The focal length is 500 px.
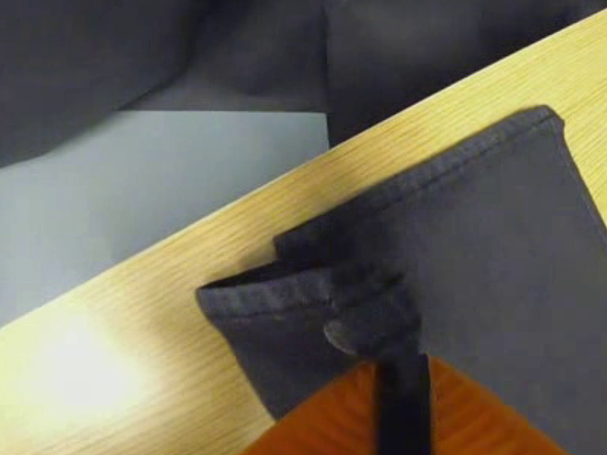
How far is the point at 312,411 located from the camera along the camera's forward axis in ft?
0.40

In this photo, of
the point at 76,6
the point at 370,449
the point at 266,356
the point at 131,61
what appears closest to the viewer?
the point at 370,449

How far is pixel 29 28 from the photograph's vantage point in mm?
499

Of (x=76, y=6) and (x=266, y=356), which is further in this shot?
(x=76, y=6)

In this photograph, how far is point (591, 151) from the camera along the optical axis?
0.28 m

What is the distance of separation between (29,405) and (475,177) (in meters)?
0.28

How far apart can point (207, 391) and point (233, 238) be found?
0.09 metres

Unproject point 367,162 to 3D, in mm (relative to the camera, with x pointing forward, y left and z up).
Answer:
(249, -33, 39)

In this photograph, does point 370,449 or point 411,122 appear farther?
point 411,122

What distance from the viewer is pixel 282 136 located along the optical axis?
1095mm

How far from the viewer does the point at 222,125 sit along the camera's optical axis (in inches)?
41.93

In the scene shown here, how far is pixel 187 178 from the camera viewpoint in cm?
103.7

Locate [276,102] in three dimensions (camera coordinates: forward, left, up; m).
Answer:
(1.023, 0.065, 0.302)

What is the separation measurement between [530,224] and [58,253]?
0.96 m

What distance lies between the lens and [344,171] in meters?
0.25

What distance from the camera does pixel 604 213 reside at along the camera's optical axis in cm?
28.0

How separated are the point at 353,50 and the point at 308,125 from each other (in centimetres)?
42.6

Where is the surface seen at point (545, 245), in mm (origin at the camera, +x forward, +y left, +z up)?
(270, -145, -16)

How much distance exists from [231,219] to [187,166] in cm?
85.0

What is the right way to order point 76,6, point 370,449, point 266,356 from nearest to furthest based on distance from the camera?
point 370,449 → point 266,356 → point 76,6

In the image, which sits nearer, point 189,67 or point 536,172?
point 536,172

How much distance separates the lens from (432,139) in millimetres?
259

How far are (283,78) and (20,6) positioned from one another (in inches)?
21.15
